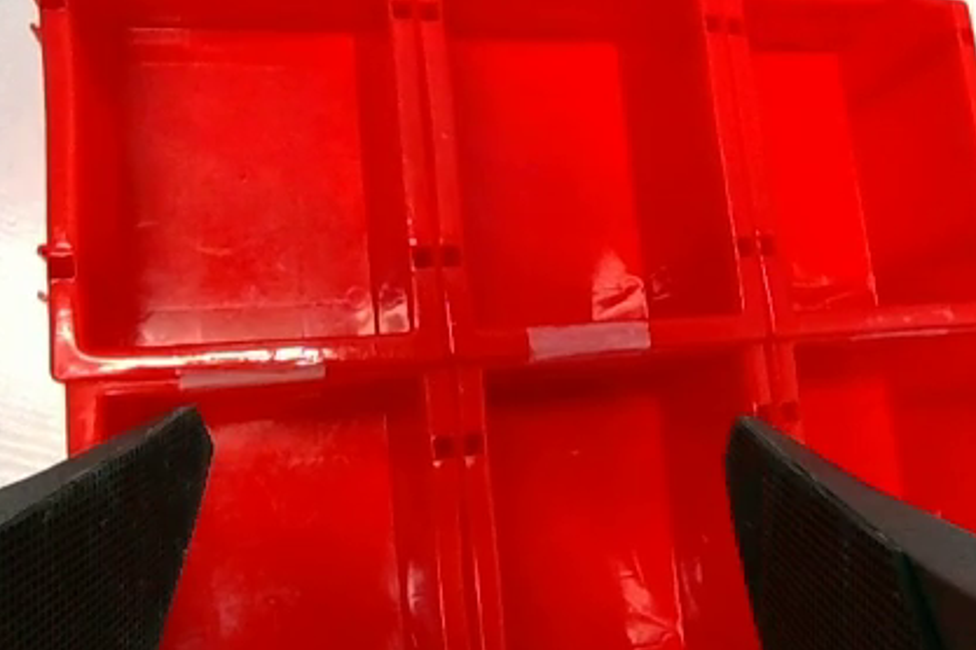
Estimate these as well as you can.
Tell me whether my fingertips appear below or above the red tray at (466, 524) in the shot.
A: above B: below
A
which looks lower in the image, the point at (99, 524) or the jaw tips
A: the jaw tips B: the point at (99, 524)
B
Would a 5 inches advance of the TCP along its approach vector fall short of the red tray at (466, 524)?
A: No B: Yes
A
